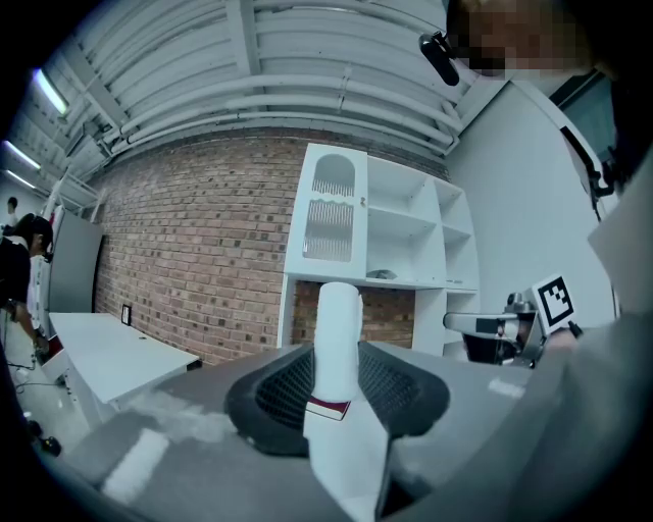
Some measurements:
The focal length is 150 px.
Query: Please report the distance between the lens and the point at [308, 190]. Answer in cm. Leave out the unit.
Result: 58.9
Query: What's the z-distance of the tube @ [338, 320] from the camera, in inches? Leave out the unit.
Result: 4.3
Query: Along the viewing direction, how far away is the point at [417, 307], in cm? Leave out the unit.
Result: 78.4
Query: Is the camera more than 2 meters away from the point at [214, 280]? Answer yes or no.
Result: no
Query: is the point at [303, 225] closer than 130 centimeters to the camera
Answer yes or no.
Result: yes
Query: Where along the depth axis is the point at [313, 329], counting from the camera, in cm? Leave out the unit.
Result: 79.6
